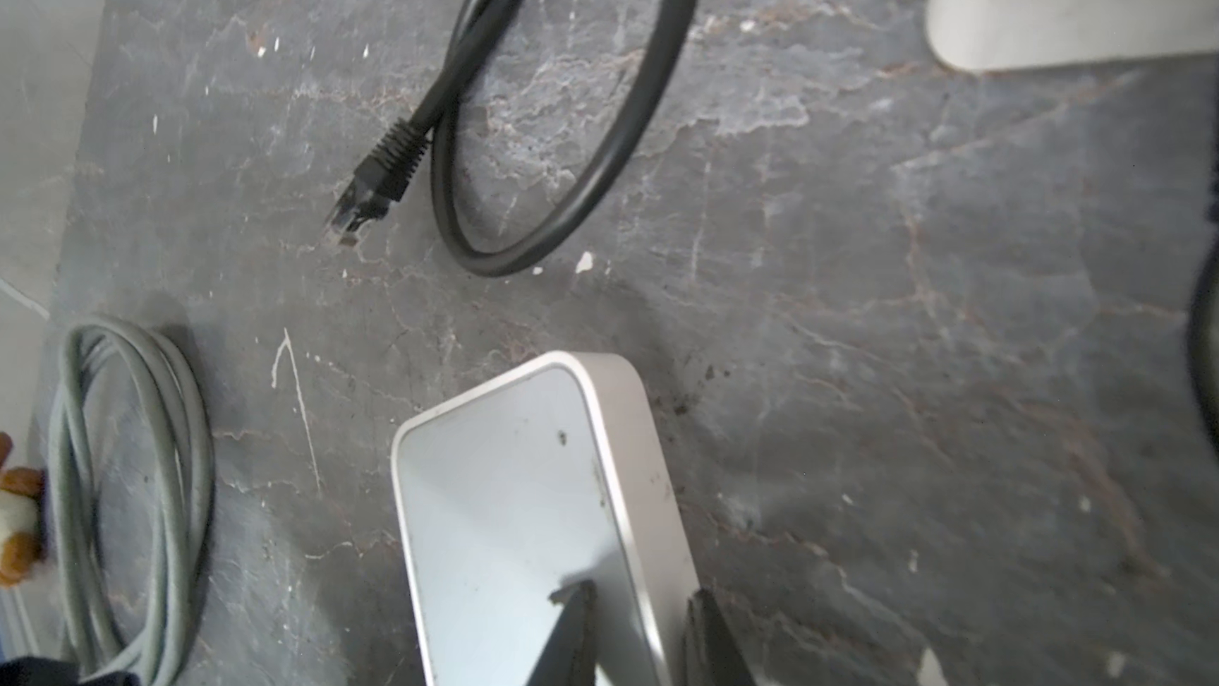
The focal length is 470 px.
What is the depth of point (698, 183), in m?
0.11
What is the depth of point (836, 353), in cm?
9.6
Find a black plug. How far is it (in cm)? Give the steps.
Pixel: (382, 176)
Endpoints: (338, 244), (414, 128)
Apparent size = sqrt((414 - 338)**2 + (244 - 128)**2) = 139 px
Real size ~ 4.2 cm
Distance from the camera = focal length * real size / apparent size = 470 * 4.2 / 139 = 14.2 cm
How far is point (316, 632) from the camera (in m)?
0.18
